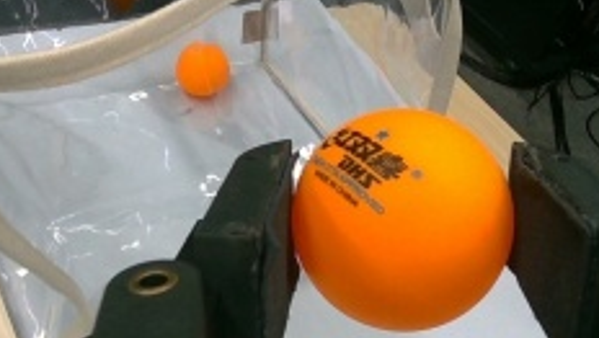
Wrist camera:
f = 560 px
Estimate depth: the printed orange ball located at (404, 220). (Unit: cm)
=> 7.1 cm.
I want to know how far the spot at pixel (174, 174) is from the camera. (Unit: cm)
=> 39.2 cm.
Estimate the distance from the camera to the ball within located at (202, 68). (Unit: cm)
=> 42.5 cm.
Say how far the spot at pixel (468, 24) is from the printed orange ball located at (404, 220). (Unit: cm)
=> 163.9 cm.
